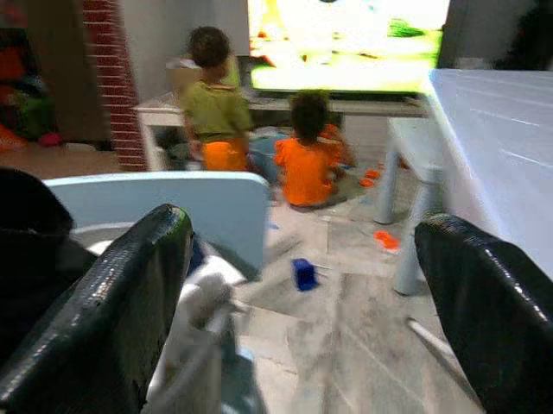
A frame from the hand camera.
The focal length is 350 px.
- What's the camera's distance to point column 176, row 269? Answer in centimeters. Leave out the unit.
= 8.8
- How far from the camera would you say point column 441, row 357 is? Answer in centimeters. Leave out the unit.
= 88.7
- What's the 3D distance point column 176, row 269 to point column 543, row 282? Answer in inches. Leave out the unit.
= 3.1
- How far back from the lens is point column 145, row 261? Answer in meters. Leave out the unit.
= 0.068
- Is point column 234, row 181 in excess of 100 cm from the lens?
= no
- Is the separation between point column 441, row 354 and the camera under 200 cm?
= yes
